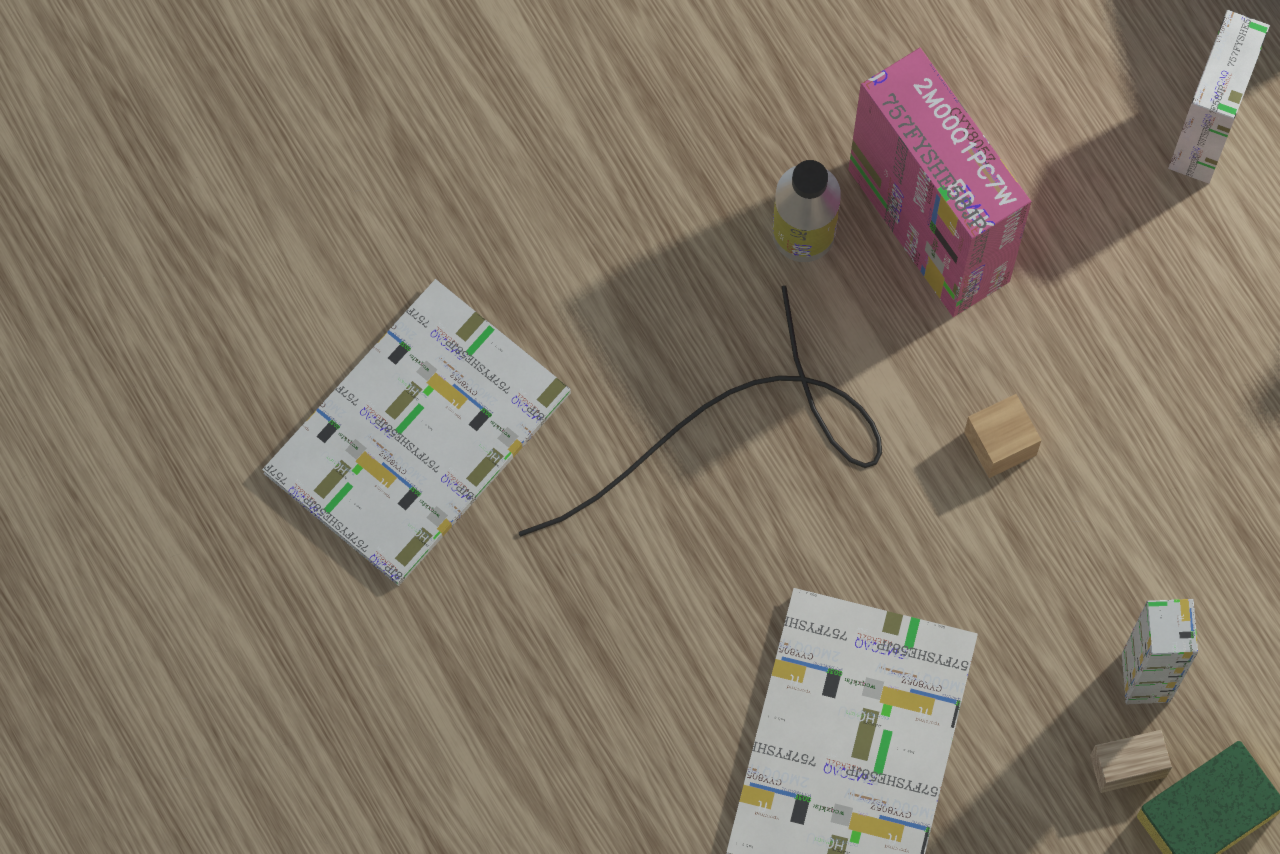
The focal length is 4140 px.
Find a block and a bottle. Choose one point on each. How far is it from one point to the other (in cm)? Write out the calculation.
Block: pixel (1002, 435), depth ≈ 349.5 cm
Bottle: pixel (806, 211), depth ≈ 348.3 cm
Offset in the image plane ≈ 25.1 cm
Depth offset = 349.5 - 348.3 = 1.2 cm
Straight-line distance = √(offset in the image plane² + depth offset²) = √(25.1² + 1.2²) = 25.1 cm
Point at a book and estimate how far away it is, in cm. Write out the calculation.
Position in the image: (416, 432)
Opposite edges: (330, 528), (503, 334)
Size in pixels = √((503 - 330)² + (528 - 334)²) = 260 px
Actual size ≈ 22.5 cm
Depth = focal length · actual size / size in pixels = 4140 · 22.5 / 260 = 358.3 cm
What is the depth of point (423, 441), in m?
3.528
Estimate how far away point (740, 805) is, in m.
3.436
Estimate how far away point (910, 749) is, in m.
3.450
